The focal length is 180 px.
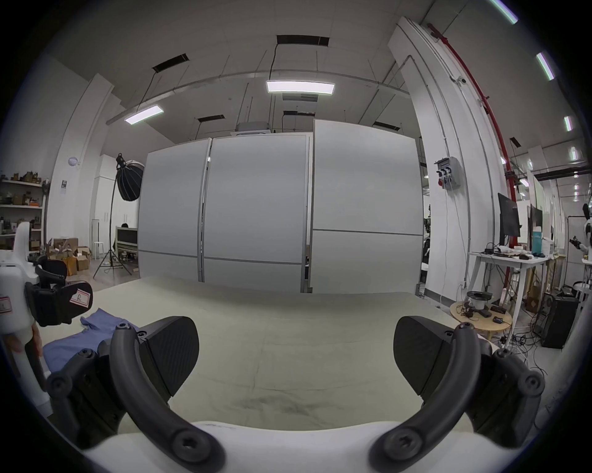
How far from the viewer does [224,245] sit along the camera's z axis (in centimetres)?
154.2

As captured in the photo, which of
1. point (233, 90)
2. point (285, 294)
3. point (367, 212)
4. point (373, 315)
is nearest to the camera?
point (373, 315)

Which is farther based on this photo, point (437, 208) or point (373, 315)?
point (437, 208)

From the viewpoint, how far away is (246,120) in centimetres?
619.3

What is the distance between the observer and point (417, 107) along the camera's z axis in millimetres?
1968

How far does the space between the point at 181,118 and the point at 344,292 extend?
8536mm

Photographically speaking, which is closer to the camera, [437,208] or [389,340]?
[389,340]

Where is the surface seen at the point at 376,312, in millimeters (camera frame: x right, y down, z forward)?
(430, 403, 817)

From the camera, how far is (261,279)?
1.55m

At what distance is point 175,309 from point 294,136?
167.6cm

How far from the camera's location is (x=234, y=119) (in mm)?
6036

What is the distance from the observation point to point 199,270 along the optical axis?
5.048ft

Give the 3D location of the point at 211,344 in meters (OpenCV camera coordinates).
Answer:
(-0.297, 0.379, 0.497)

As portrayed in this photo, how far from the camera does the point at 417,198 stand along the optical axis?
152.5 centimetres

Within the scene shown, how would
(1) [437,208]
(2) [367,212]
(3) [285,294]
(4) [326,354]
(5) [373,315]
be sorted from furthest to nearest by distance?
(1) [437,208], (2) [367,212], (3) [285,294], (5) [373,315], (4) [326,354]

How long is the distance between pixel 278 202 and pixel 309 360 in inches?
50.80

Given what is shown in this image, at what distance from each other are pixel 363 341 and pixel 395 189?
1.48m

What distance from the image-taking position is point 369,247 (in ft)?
5.01

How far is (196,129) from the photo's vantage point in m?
6.31

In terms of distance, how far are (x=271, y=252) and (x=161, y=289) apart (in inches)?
37.32

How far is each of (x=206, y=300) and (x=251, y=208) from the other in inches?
35.81

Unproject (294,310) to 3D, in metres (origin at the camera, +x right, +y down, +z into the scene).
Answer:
(-0.007, 0.381, 0.857)

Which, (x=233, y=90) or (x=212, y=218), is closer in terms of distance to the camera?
(x=212, y=218)
